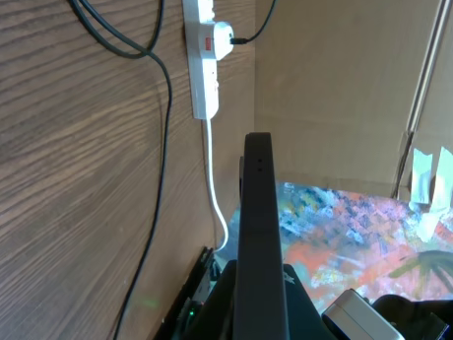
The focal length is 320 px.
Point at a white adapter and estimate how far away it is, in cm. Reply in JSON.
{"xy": [208, 34], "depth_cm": 44.2}
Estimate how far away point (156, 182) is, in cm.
43.6
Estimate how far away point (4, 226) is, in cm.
23.2
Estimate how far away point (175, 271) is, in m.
0.532
